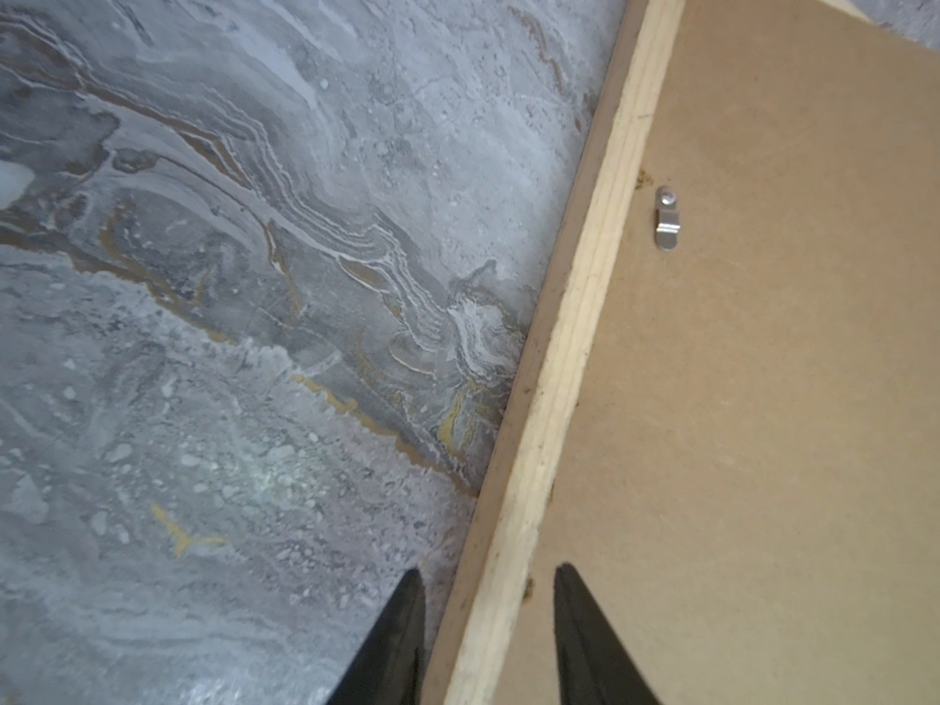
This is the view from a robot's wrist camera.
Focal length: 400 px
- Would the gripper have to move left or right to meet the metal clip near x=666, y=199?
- right
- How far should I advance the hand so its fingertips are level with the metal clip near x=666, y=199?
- 10.0 centimeters
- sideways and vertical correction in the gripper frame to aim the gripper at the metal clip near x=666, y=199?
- right: 7.1 centimeters, up: 7.2 centimeters
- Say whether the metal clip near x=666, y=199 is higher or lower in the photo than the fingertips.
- higher
